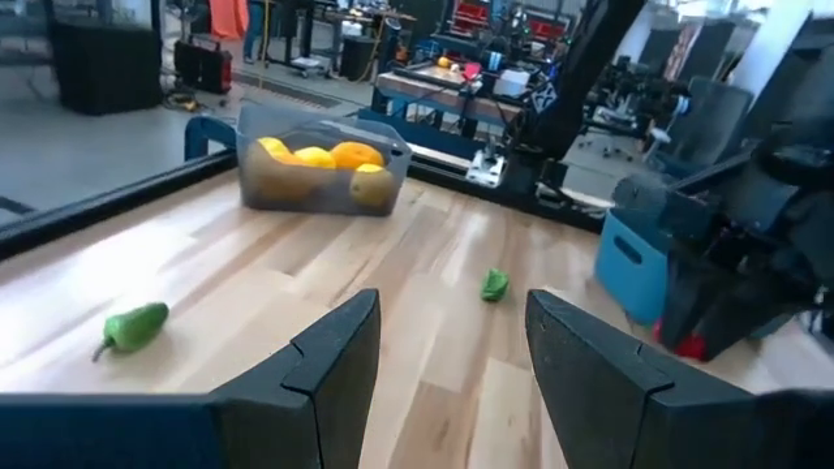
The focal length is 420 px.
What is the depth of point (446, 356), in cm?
32.6
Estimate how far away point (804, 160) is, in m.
0.233
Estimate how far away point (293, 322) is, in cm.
32.4
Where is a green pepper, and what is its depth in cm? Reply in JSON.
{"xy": [132, 327], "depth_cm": 26.1}
